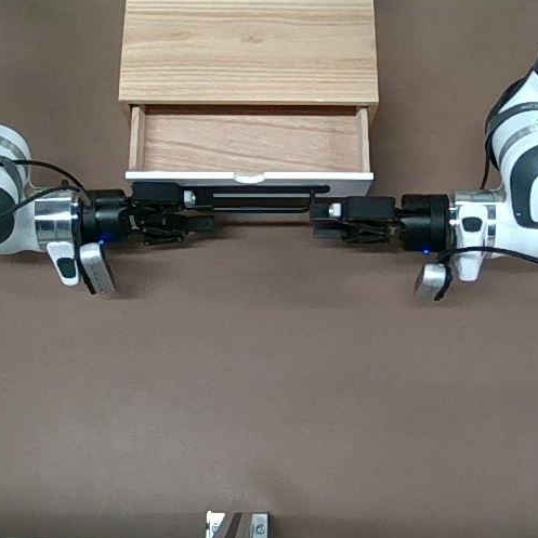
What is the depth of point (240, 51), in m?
0.965
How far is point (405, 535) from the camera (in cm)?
96.6
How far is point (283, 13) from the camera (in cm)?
98.1
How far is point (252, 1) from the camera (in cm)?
98.8
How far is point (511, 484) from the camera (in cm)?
98.5
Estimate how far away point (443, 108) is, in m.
1.175
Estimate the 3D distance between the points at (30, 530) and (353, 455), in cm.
45.8
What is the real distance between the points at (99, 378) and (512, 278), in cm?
63.9
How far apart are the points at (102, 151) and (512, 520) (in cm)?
81.6
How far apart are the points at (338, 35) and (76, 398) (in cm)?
63.8
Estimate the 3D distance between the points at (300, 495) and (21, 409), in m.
0.417
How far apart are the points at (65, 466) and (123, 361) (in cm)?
16.3
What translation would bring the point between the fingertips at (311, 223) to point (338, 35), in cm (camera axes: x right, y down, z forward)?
4.1, -25.8, 4.3
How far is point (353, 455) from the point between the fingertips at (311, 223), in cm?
34.4
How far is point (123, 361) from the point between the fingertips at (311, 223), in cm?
35.5
